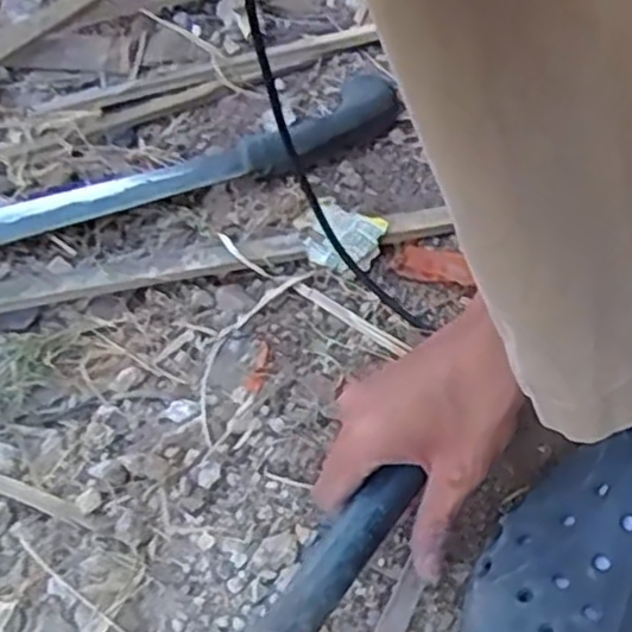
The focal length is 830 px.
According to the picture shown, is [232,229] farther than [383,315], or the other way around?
[232,229]

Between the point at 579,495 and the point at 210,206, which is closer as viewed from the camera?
the point at 579,495

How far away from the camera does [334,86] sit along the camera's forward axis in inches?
29.27

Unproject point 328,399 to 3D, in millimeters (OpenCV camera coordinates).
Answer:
(11, 53, 531)

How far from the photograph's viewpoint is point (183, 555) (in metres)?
0.485

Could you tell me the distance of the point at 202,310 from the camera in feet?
1.943

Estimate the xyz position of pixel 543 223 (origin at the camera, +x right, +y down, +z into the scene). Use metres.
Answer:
(0.070, -0.028, 0.246)

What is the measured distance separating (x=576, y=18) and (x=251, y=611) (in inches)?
14.01

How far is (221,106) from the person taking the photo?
0.740 m

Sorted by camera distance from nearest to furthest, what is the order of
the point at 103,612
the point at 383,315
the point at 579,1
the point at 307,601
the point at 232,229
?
1. the point at 579,1
2. the point at 307,601
3. the point at 103,612
4. the point at 383,315
5. the point at 232,229

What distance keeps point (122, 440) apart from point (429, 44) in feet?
1.264

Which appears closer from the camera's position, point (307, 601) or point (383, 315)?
point (307, 601)

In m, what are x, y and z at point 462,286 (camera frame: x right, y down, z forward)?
(0.104, -0.020, 0.573)

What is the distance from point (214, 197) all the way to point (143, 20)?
25.8 cm

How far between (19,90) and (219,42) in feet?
0.579

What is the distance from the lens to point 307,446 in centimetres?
51.3

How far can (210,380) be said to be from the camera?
1.798 ft

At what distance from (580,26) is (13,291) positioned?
472mm

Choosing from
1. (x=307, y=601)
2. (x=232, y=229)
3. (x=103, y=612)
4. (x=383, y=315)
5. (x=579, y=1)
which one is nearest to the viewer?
(x=579, y=1)

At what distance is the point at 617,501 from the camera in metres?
0.396

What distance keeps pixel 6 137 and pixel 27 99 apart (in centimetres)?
5.5

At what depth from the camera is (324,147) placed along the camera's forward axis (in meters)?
0.663

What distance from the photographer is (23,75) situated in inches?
31.23
